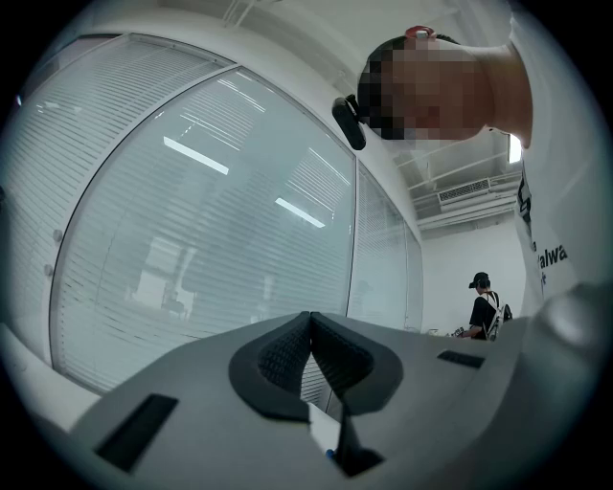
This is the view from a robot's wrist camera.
1. Check whether the distance from the camera to point (x=234, y=139) is below 30 centimetres. Return a boolean.
False
2. How far do you reckon point (x=229, y=203) is from point (x=359, y=206)? No need to be exact. Don't use digits.
Seventy-six centimetres.
3. camera distance: point (x=402, y=193) less than point (x=359, y=299)? Return a boolean.
False
4. Which one is deeper in the image, point (x=229, y=203) or point (x=343, y=269)?
Point (x=343, y=269).
5. What depth would a depth sensor at the camera report for point (x=421, y=268)? No need to be exact. Don't use digits.
One hundred ninety-seven centimetres.
